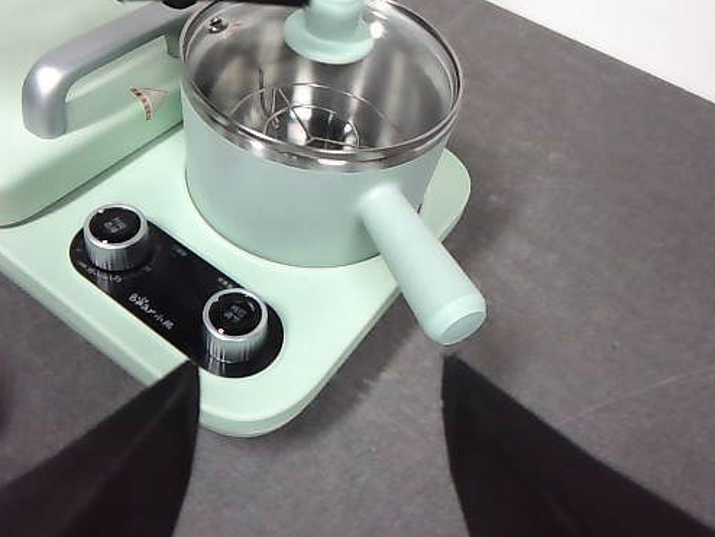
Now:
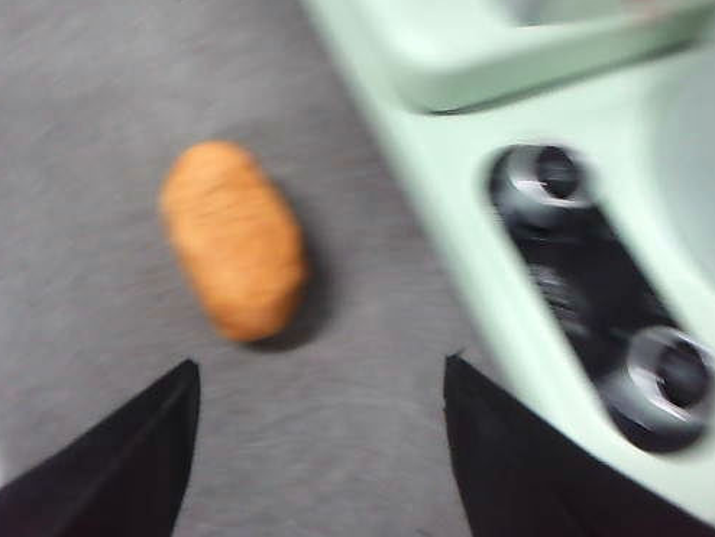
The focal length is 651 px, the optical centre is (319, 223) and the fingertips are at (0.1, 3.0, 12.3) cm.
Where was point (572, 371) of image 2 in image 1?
[182, 353]
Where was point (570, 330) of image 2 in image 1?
[164, 328]
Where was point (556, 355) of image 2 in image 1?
[165, 349]
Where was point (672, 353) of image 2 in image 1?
[220, 304]
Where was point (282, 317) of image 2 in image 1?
out of view
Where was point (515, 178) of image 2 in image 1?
[97, 241]
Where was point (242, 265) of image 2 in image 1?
out of view
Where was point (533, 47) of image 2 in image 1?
[73, 147]
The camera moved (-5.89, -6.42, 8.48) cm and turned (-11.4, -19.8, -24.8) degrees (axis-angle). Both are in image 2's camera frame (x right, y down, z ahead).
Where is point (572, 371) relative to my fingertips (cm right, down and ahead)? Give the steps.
Match in image 1: (182, 353)
Lens distortion: small
Without the rotation = (182, 353) rotated by (11.4, 19.8, 24.8) degrees = (391, 204)
Parallax in x = 391 - 572 = -181 px
Pixels from centre = 391 - 319 = 72 px
Depth = (focal length * move right - pixels from centre * move ahead) / parallax = (651 * (-5.89) - 72 * 8.48) / (-181) = (-3834.39 - 610.56) / (-181) = -4444.95 / (-181) = 24.6 cm
Right of the camera = (x - centre x) * depth / focal length = (572 - 319) * 24.6 / 651 = 9.6 cm
Down from the camera = (y - centre y) * depth / focal length = (371 - 223) * 24.6 / 651 = 5.6 cm
Offset = (right, down, depth) - fingertips = (9.6, 5.6, 24.6) - (0.1, 3.0, 12.3) = (9.5, 2.6, 12.3) cm
Between the fingers? no
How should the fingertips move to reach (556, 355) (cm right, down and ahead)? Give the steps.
Match in image 1: (165, 349)
Lens distortion: small
Without the rotation = (165, 349) rotated by (11.4, 19.8, 24.8) degrees = (378, 193)
Parallax in x = 378 - 556 = -178 px
Pixels from centre = 378 - 319 = 59 px
Depth = (focal length * move right - pixels from centre * move ahead) / parallax = (651 * (-5.89) - 59 * 8.48) / (-178) = (-3834.39 - 500.32) / (-178) = -4334.71 / (-178) = 24.4 cm
Right of the camera = (x - centre x) * depth / focal length = (556 - 319) * 24.4 / 651 = 8.9 cm
Down from the camera = (y - centre y) * depth / focal length = (355 - 223) * 24.4 / 651 = 4.9 cm
Offset = (right, down, depth) - fingertips = (8.9, 4.9, 24.4) - (0.1, 3.0, 12.3) = (8.8, 1.9, 12.1) cm
Between the fingers? no
